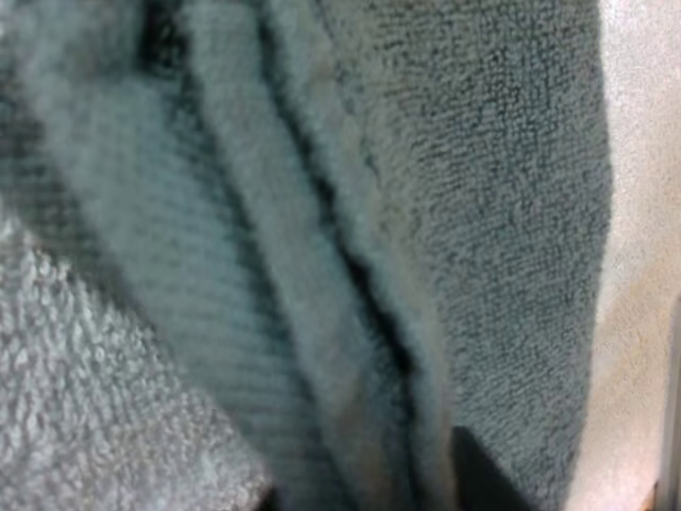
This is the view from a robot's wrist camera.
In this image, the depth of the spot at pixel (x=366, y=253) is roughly 0.098 meters.
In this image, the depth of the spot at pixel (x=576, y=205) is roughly 0.162 meters.
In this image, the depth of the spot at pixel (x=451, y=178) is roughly 0.122 meters.
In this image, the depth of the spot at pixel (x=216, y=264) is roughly 0.080 meters.
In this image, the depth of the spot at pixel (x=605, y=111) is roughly 0.164 meters.
